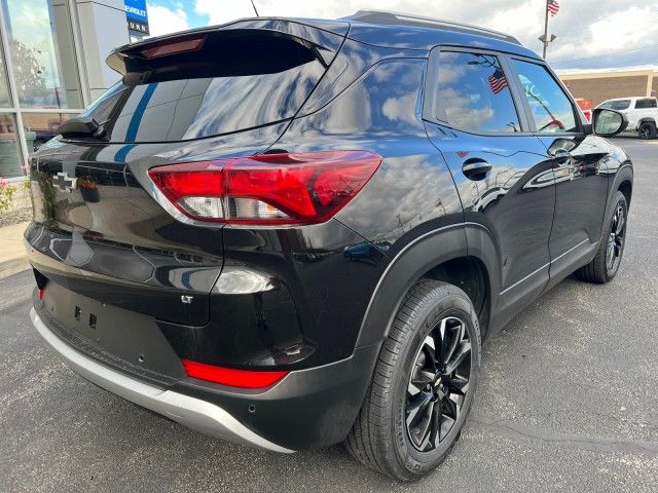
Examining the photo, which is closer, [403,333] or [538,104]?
[403,333]

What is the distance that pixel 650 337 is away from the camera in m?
3.45

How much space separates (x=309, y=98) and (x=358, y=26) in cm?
45

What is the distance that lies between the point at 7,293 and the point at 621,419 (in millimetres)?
4821

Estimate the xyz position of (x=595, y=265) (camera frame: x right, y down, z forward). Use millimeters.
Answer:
(2209, 157, 4285)

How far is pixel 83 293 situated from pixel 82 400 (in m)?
1.11

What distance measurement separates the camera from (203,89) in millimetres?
1916

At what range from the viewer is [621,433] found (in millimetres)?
2445

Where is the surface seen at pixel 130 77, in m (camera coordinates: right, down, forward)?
(-0.88, -0.74, 2.28)

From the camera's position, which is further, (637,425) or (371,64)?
(637,425)

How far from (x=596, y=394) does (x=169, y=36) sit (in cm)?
274

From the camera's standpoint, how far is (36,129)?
333 inches

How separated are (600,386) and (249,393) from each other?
2.15 m

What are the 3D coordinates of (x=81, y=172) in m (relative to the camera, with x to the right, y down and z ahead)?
(-0.93, -0.28, 1.94)

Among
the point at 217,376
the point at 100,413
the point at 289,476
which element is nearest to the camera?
the point at 217,376

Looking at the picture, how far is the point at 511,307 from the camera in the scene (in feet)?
9.11

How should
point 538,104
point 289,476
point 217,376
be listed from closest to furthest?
1. point 217,376
2. point 289,476
3. point 538,104

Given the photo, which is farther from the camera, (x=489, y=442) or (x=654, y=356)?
(x=654, y=356)

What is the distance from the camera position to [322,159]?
167cm

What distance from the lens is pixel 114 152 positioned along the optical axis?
1.88 m

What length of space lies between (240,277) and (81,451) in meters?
1.43

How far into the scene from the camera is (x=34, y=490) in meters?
2.14

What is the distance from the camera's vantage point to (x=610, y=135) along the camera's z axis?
4160 millimetres
